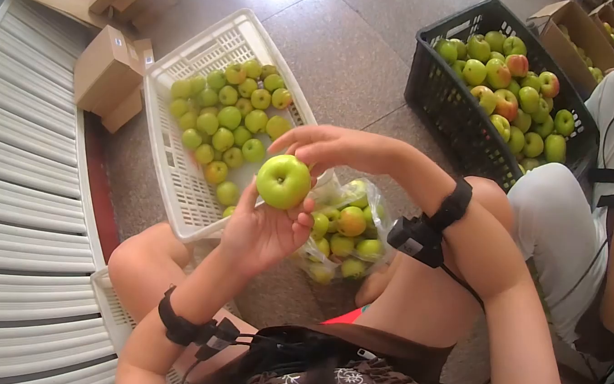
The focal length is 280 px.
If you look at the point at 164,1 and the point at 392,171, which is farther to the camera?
the point at 164,1

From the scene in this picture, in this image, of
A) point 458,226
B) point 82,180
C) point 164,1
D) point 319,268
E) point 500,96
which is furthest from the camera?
point 164,1

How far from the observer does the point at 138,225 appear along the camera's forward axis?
2.902ft

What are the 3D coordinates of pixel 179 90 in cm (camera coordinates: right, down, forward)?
(-37.8, -30.2, 73.0)

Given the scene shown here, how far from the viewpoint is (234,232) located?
0.969 ft

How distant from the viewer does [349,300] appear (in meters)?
0.72

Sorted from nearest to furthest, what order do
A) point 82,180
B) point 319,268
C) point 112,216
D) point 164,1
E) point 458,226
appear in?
point 458,226
point 319,268
point 82,180
point 112,216
point 164,1

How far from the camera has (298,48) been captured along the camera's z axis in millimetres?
889

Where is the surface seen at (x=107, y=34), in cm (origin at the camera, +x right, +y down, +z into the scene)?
(-83.4, -66.2, 81.1)

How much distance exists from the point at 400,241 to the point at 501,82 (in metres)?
0.49

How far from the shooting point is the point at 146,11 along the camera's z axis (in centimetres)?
105.5

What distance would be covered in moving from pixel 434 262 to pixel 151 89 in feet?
2.54

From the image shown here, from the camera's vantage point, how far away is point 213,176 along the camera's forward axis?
2.498 feet

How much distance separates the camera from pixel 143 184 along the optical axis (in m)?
0.94

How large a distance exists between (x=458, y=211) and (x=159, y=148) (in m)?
0.64

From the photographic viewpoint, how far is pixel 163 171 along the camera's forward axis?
1.947 feet

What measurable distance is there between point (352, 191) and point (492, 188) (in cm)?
38.2

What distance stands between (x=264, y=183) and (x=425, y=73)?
1.750 ft

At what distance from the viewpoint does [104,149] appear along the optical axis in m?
0.99

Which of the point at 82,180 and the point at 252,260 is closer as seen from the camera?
the point at 252,260

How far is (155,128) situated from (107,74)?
468 mm

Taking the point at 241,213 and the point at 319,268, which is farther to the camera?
the point at 319,268

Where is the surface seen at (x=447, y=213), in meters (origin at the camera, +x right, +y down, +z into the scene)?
(0.146, 0.024, 0.262)
